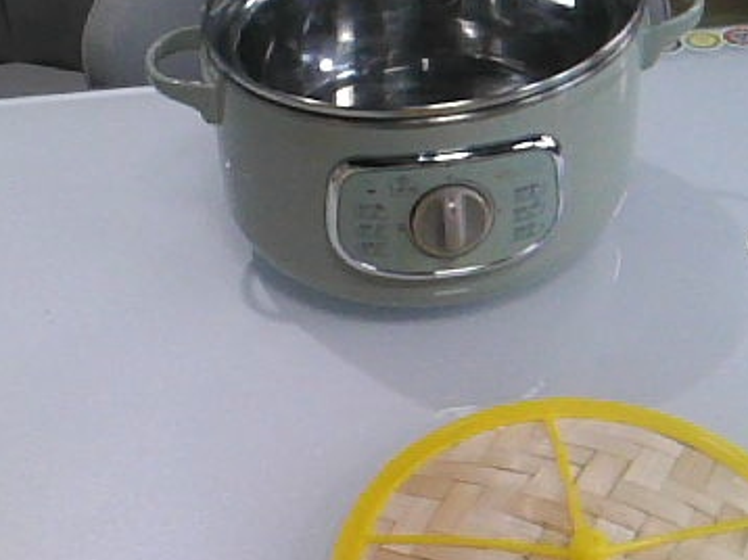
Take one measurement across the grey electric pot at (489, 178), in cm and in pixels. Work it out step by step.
Actual size ≈ 25.4 cm
Edge pixels: (208, 2), (625, 180)
Size in the image = √((625 − 208)² + (180 − 2)²) = 453 px
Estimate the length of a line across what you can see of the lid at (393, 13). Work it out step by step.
Actual size ≈ 23.1 cm
Edge pixels: (207, 13), (640, 13)
Size in the image = 640 − 207 = 433 px
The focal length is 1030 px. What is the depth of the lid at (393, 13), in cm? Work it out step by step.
Distance from the camera = focal length × actual size ÷ size in the image = 1030 × 23.1 ÷ 433 = 54.9 cm
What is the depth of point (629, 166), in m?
0.586
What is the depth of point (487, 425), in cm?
51.3
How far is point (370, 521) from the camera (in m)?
0.479
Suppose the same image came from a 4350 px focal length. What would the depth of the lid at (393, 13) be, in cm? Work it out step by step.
Distance from the camera = focal length × actual size ÷ size in the image = 4350 × 23.1 ÷ 433 = 232.1 cm
